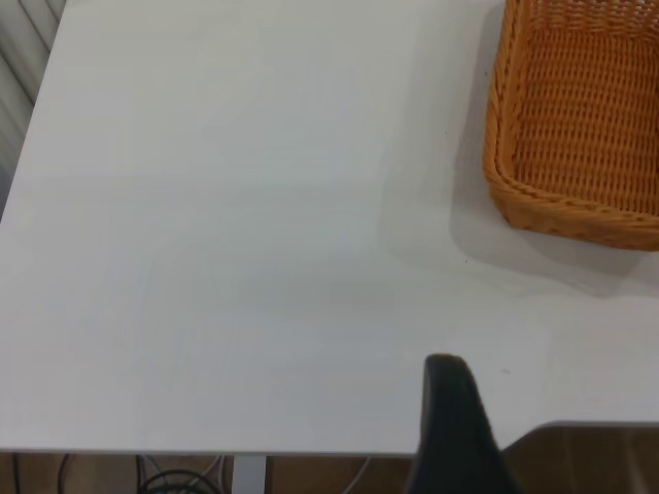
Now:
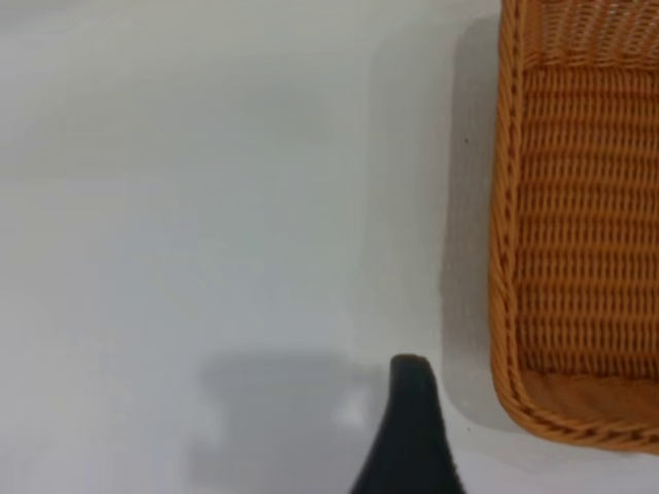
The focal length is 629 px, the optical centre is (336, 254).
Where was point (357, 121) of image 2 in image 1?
[403, 53]
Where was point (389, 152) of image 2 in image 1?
[425, 73]
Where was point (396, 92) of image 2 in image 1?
[435, 37]
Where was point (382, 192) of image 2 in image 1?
[416, 98]
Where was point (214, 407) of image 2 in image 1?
[268, 223]
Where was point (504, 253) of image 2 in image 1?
[501, 94]
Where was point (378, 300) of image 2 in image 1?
[405, 166]
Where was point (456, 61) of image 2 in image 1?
[482, 22]
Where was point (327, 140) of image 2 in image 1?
[379, 62]
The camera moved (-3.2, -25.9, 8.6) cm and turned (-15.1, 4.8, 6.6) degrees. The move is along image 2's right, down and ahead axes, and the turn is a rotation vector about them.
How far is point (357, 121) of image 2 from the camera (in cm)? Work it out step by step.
Same point in image 1: (403, 53)
Lens distortion: small
Corrected for the turn = (403, 53) rotated by (15.1, -4.8, -6.6) degrees = (318, -154)
Disparity in y = -154 − 121 = -275 px
Pixels from centre = -154 − 254 = -408 px
Depth = (focal length × move down − pixels from centre × move ahead) ÷ disparity = (629 × (-25.9) − (-408) × 8.6) ÷ (-275) = (-16291.1 − (-3508.8)) ÷ (-275) = -12782.3 ÷ (-275) = 46.5 cm
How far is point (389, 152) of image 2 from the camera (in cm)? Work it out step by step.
Same point in image 1: (425, 73)
Lens distortion: small
Corrected for the turn = (425, 73) rotated by (15.1, -4.8, -6.6) degrees = (345, -131)
Disparity in y = -131 − 152 = -283 px
Pixels from centre = -131 − 254 = -385 px
Depth = (focal length × move down − pixels from centre × move ahead) ÷ disparity = (629 × (-25.9) − (-385) × 8.6) ÷ (-283) = (-16291.1 − (-3311)) ÷ (-283) = -12980.1 ÷ (-283) = 45.9 cm
